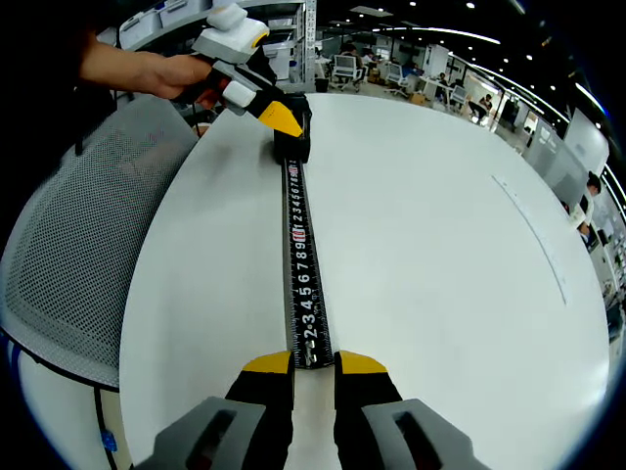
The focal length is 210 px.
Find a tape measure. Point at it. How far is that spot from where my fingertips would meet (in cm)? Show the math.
Where the fingertips would meet: pixel (322, 344), depth ≈ 12.5 cm
Tape measure: pixel (305, 296), depth ≈ 13.6 cm
Forward = object depth - fingertip depth = 13.6 - 12.5 = 1.1 cm
Right of the fingertips ≈ -1.1 cm
Down from the fingertips ≈ -3.1 cm
Distance = sqrt(forward^2 + right^2 + down^2) = sqrt(1.1^2 + (-1.1)^2 + (-3.1)^2) = 3.5 cm
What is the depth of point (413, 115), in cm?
44.1
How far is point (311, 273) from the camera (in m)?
0.15
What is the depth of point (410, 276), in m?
0.16
